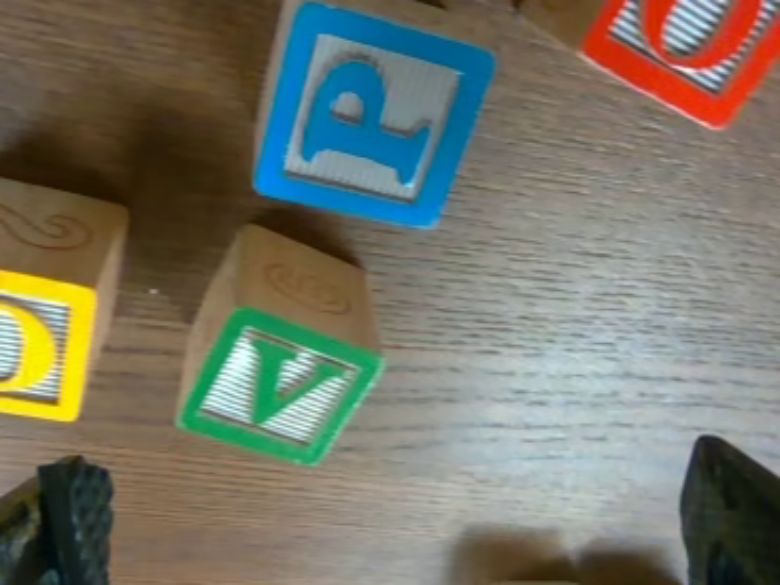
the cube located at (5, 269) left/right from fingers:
left: 57 millimeters
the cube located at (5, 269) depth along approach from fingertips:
25 millimeters
